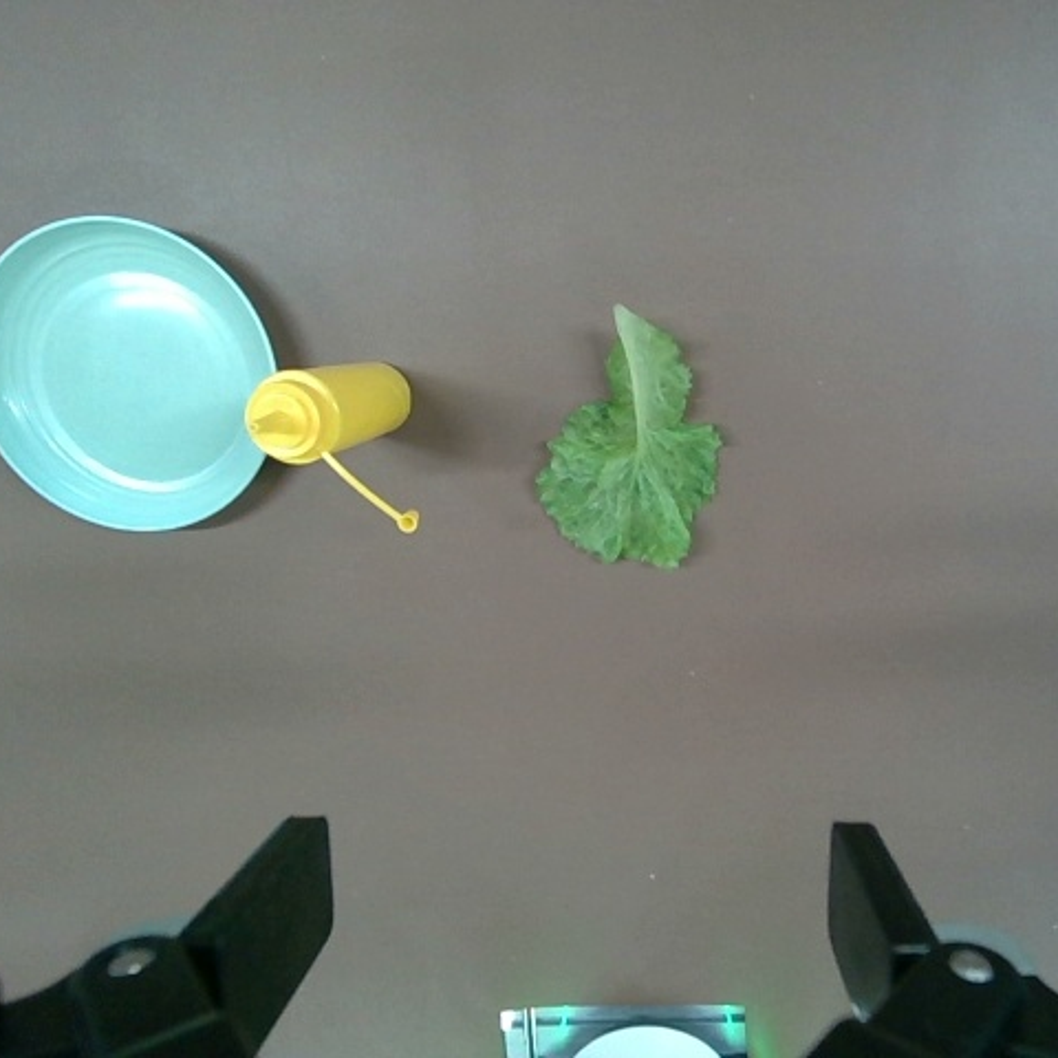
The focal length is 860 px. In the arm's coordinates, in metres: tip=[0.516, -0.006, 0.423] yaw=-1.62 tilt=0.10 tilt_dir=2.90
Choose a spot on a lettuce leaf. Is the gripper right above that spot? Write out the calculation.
Lettuce leaf: at (627, 483)
Where the gripper would land: (632, 491)
Offset right in the picture: about -0.004 m
Offset up in the picture: about 0.006 m
Picture right, in the arm's axes = (cos(yaw), sin(yaw)) = (cos(-1.62), sin(-1.62)) = (-0.049, -0.999)
Picture up, in the arm's axes = (-sin(yaw), cos(yaw)) = (0.999, -0.049)
Move = offset right * picture right + offset up * picture up = -0.004 * (-0.049, -0.999) + 0.006 * (0.999, -0.049) = (0.006, 0.004) m
New position = tip + move = (0.516, -0.006) + (0.006, 0.004) = (0.522, -0.002) m
Length of the move = sqrt(0.006^2 + 0.004^2) = 0.007 m
Lined up (within 0.02 m)? 0.007 < 0.02, so yes
